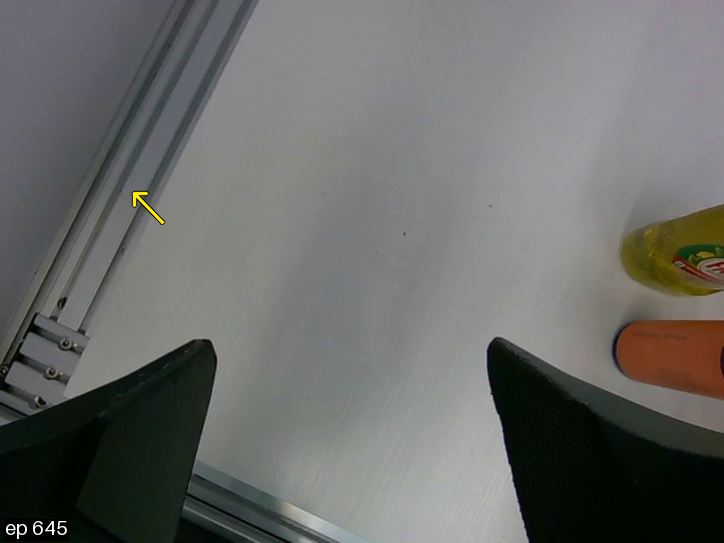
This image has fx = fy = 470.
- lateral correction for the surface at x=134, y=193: left
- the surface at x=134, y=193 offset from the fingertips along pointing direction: 278mm
